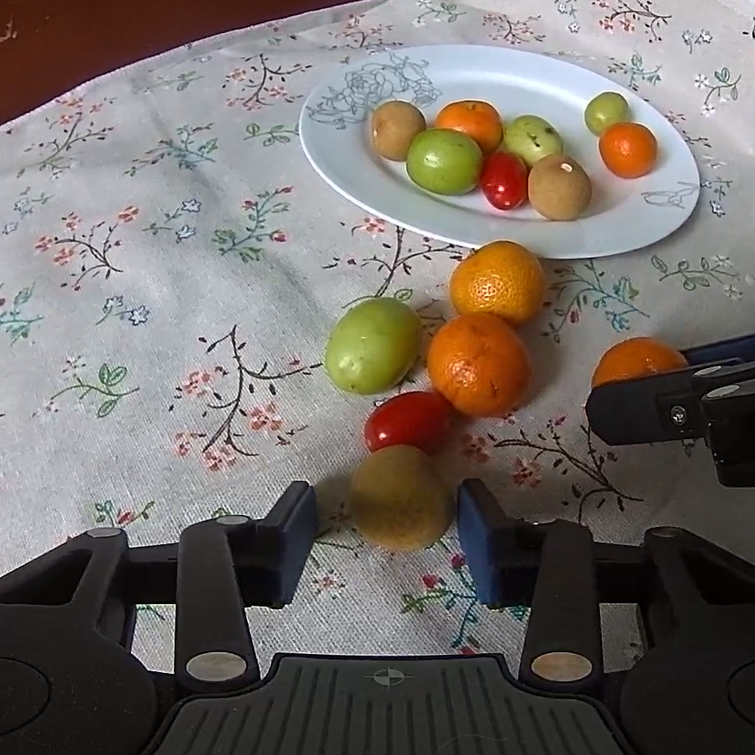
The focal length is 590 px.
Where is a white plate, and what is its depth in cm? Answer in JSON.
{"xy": [618, 218], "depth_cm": 23.9}
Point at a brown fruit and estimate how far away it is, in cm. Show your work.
Position in the image: (399, 497)
Endpoints: (399, 445), (399, 550)
Apparent size = 550 - 445 = 105 px
Actual size ~ 2.8 cm
Distance from the camera = focal length * actual size / apparent size = 590 * 2.8 / 105 = 15.7 cm
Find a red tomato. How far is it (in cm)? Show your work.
Position in the image: (407, 421)
Endpoints: (366, 421), (452, 421)
Apparent size = 452 - 366 = 86 px
Actual size ~ 2.6 cm
Distance from the camera = focal length * actual size / apparent size = 590 * 2.6 / 86 = 17.8 cm
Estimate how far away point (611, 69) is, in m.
0.35
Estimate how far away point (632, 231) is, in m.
0.23
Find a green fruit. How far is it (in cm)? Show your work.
Position in the image: (373, 344)
Endpoints: (342, 391), (404, 303)
Apparent size = sqrt((404 - 342)**2 + (391 - 303)**2) = 108 px
Actual size ~ 3.5 cm
Distance from the camera = focal length * actual size / apparent size = 590 * 3.5 / 108 = 19.1 cm
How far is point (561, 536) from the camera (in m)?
0.10
